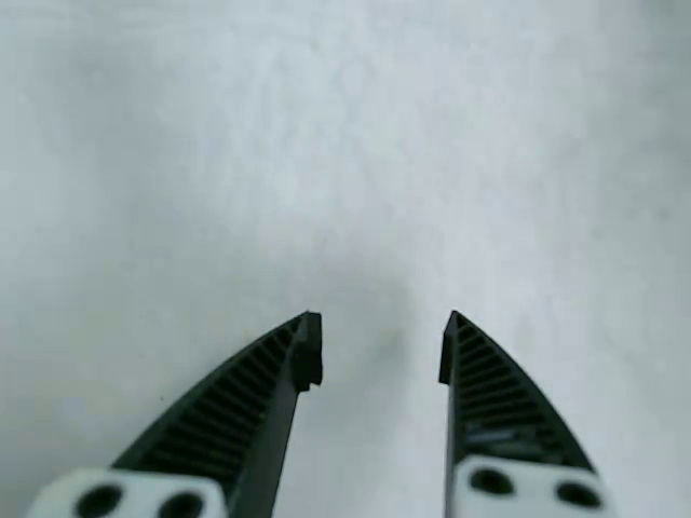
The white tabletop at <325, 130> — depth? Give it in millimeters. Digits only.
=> 154
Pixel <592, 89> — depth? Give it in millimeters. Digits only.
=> 145
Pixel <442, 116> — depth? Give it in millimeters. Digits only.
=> 149
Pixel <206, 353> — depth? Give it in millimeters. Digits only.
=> 154
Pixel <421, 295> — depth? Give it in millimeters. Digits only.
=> 146
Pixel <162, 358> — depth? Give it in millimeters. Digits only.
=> 156
